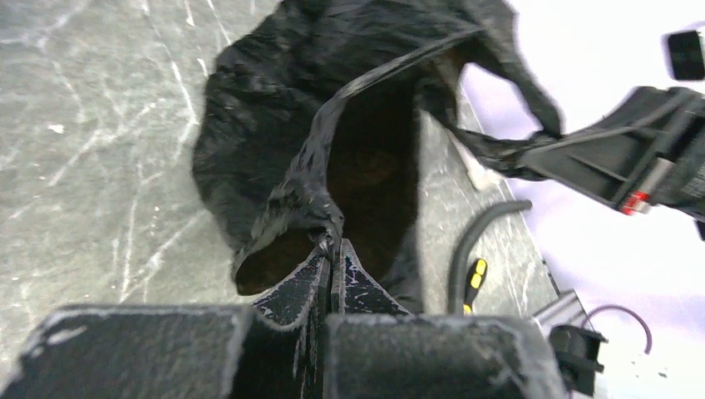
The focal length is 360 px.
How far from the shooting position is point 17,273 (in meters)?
0.335

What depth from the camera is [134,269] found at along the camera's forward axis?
38.4 cm

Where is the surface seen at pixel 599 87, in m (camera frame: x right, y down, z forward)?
(0.480, -0.221, 0.689)

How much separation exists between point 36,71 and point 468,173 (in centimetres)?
69.7

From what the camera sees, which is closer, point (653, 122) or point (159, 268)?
point (653, 122)

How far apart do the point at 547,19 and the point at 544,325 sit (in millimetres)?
622

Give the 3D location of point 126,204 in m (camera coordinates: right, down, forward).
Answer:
(-0.255, 0.004, 0.403)

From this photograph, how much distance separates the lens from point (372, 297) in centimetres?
8.5

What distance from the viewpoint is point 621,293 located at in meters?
0.713

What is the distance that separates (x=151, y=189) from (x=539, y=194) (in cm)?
76.7

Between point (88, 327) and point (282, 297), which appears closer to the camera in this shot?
point (88, 327)

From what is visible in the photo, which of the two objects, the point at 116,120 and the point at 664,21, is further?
the point at 664,21

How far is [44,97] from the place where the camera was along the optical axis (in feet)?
1.314

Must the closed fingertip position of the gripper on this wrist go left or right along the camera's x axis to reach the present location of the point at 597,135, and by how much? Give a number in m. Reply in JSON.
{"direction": "right", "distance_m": 0.203}

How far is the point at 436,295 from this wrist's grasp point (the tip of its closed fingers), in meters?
0.478

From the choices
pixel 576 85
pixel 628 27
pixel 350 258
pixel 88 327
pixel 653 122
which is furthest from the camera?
pixel 576 85

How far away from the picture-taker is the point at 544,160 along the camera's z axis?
0.977ft

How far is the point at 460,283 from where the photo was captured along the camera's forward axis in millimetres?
600

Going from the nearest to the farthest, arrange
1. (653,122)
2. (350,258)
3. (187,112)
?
(350,258) < (653,122) < (187,112)

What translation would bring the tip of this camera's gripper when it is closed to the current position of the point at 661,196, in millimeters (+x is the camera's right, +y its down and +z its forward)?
(249, -22, 129)

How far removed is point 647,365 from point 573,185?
331mm

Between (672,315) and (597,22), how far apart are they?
563 millimetres

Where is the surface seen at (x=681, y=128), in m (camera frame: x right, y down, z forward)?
(0.251, -0.056, 0.270)

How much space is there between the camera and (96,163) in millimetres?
403

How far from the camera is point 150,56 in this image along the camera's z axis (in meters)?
0.483

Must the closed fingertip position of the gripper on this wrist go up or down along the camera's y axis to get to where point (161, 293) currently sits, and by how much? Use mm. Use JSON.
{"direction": "down", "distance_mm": 83}

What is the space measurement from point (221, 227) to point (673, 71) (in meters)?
0.480
